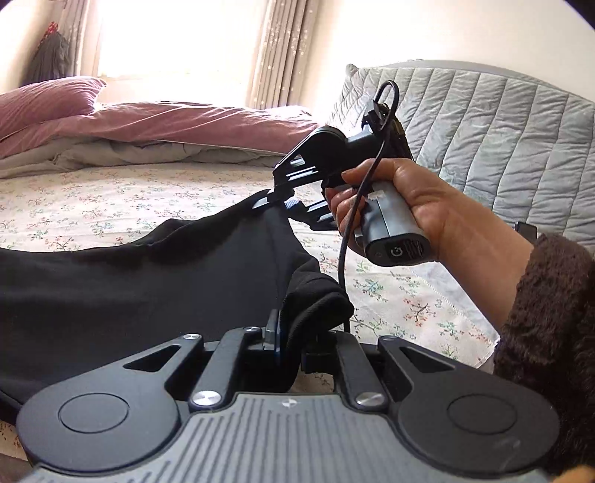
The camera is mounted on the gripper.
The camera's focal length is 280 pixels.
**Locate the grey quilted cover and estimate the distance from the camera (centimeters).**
<483, 141>, 76.1 cm

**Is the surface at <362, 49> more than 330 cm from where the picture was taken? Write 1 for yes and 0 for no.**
0

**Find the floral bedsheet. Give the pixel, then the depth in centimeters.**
<112, 201>, 45.0 cm

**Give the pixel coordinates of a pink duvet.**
<167, 123>

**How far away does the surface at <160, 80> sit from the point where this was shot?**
~197.7 cm

